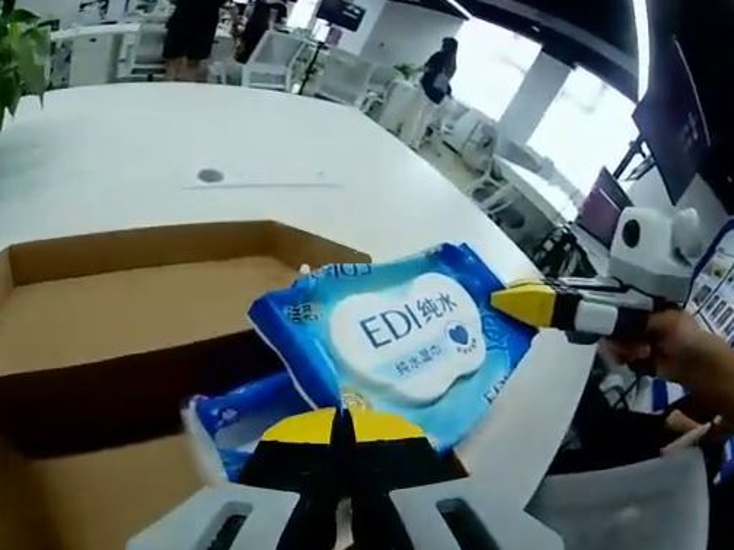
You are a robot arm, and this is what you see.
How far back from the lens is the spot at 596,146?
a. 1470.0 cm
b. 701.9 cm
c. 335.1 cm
c.
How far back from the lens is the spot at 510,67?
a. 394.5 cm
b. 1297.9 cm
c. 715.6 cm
a.
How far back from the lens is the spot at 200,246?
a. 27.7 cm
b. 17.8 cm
a.
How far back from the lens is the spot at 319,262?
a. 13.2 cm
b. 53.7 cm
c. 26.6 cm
c.
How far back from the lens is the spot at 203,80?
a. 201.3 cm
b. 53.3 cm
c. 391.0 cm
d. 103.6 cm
a.
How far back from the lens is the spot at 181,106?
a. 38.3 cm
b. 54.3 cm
b.
